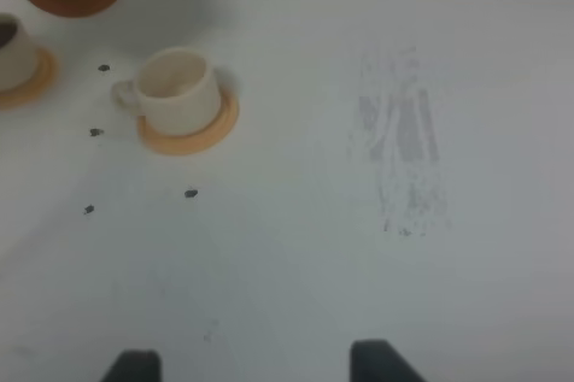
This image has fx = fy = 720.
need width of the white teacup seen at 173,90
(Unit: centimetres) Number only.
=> 5.5
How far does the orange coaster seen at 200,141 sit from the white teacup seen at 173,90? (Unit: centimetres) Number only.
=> 4.7
